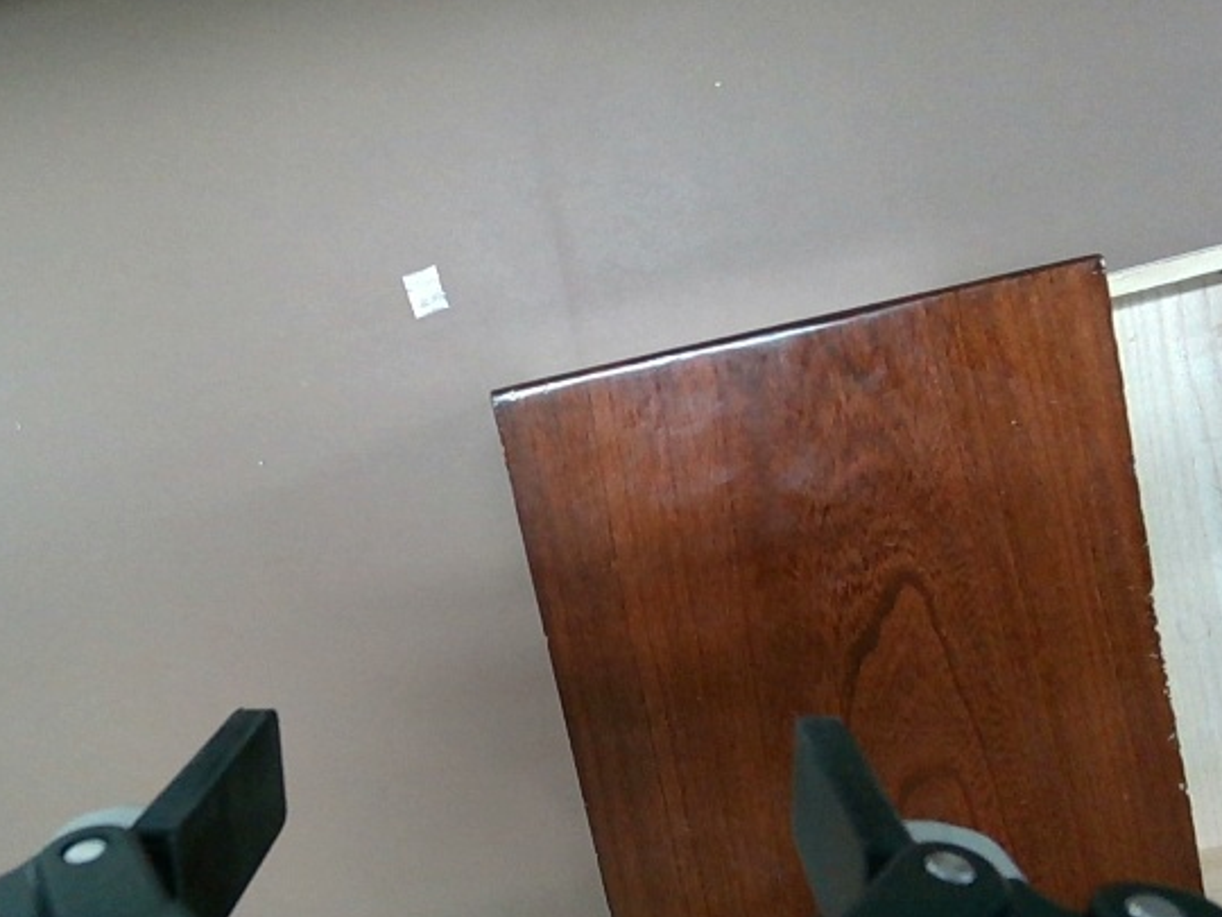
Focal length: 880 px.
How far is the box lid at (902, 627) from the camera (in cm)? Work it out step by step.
Real size ≈ 25.3 cm
Edges: (561, 706), (1150, 571)
Apparent size = √((1150 − 561)² + (706 − 571)²) = 604 px
Depth = focal length × real size / apparent size = 880 × 25.3 / 604 = 36.9 cm
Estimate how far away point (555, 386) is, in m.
0.38
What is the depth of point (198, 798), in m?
0.12
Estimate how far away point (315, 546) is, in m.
0.61
